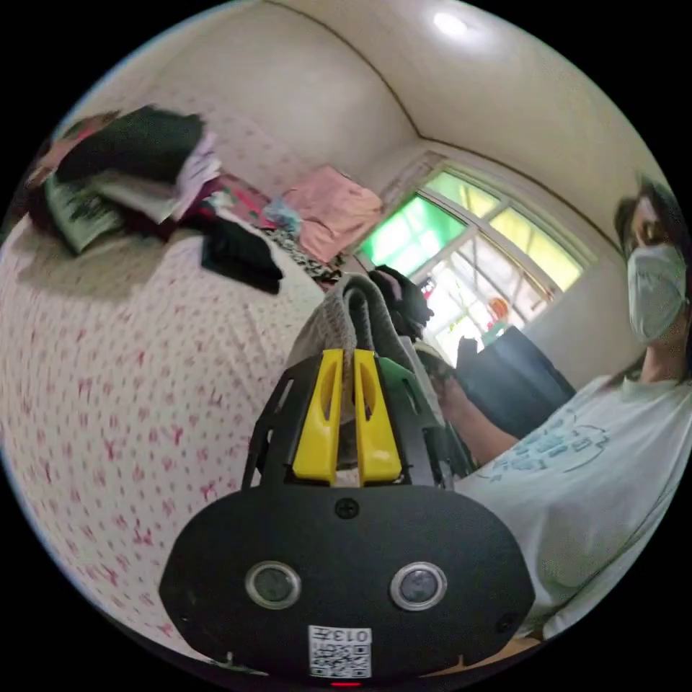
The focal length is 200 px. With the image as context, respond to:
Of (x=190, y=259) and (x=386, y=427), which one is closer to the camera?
(x=386, y=427)

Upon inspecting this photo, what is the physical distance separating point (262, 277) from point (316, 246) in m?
1.605

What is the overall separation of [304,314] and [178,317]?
48.3 centimetres

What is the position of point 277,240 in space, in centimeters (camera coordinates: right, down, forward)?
(-50.6, -77.1, 123.6)

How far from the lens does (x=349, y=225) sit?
198.6 centimetres

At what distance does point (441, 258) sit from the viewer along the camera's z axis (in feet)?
5.918

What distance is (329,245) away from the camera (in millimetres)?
2040

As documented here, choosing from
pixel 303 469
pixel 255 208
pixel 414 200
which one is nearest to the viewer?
pixel 303 469

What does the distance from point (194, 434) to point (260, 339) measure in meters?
0.307

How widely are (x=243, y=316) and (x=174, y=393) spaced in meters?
0.299

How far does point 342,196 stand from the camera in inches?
72.44

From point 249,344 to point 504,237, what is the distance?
2.309 m

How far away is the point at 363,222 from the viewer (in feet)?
6.602

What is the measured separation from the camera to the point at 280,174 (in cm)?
201.5

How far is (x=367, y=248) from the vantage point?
95.59 inches

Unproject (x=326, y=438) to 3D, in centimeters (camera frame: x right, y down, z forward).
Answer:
(-0.9, 3.3, 7.2)

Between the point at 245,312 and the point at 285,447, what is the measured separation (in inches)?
21.19

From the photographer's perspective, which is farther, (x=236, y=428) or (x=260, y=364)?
(x=260, y=364)

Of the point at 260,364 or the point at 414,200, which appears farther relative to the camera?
the point at 414,200

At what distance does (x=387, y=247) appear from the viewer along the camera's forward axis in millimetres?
2344

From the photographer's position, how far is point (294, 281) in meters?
0.900

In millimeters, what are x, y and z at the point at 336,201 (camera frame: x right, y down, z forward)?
(-150, -1642, 1869)

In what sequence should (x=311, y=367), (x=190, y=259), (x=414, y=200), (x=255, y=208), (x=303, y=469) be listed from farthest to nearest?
(x=414, y=200) → (x=255, y=208) → (x=190, y=259) → (x=311, y=367) → (x=303, y=469)
